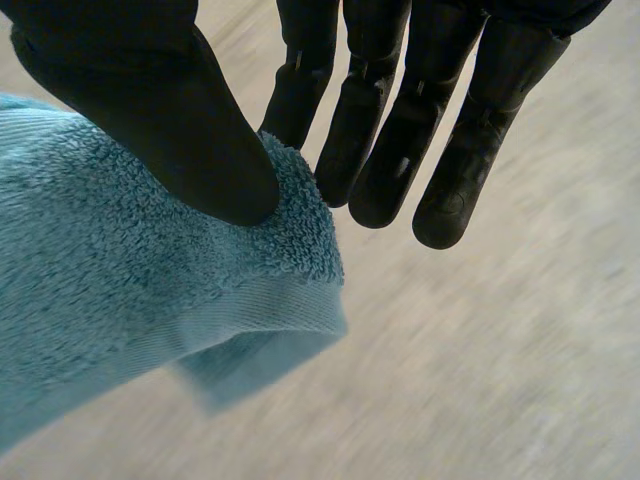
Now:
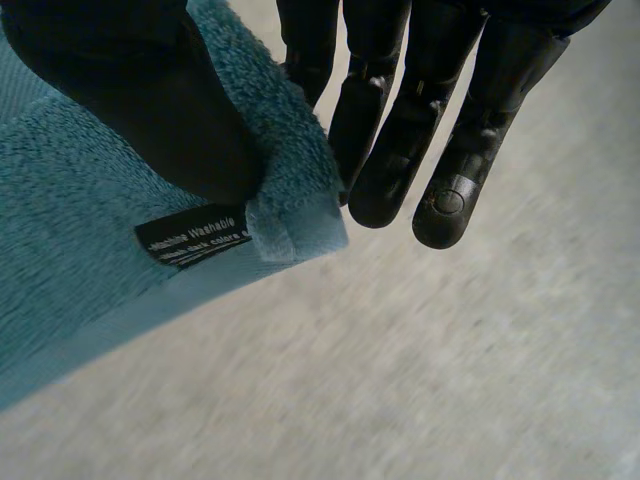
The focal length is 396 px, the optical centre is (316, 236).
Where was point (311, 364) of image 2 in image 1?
[436, 363]
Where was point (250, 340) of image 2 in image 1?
[371, 349]
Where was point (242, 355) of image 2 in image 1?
[367, 365]
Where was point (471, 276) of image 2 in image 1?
[581, 243]
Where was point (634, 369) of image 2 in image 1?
out of view
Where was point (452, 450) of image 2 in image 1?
[607, 433]
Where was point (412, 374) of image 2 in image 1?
[542, 357]
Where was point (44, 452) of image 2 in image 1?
out of view
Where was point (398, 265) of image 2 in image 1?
[501, 248]
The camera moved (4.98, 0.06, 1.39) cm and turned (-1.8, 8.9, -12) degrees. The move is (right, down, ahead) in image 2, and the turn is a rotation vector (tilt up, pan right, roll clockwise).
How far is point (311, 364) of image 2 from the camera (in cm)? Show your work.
Same point in image 1: (436, 363)
Lens distortion: small
Corrected for the turn = (436, 363) rotated by (1.8, -8.9, 12) degrees = (345, 361)
Disparity in x = 345 - 311 = 34 px
Pixels from centre = 345 - 316 = 29 px
Depth = (focal length × move right - pixels from centre × move ahead) / disparity = (396 × 4.98 - 29 × 1.39) / 34 = (1972.08 - 40.31) / 34 = 1931.77 / 34 = 56.8 cm
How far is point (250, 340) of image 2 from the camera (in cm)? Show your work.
Same point in image 1: (371, 349)
Lens distortion: small
Corrected for the turn = (371, 349) rotated by (1.8, -8.9, 12) degrees = (286, 338)
Disparity in x = 286 - 250 = 36 px
Pixels from centre = 286 - 316 = -30 px
Depth = (focal length × move right - pixels from centre × move ahead) / disparity = (396 × 4.98 - (-30) × 1.39) / 36 = (1972.08 - (-41.7)) / 36 = 2013.78 / 36 = 55.9 cm
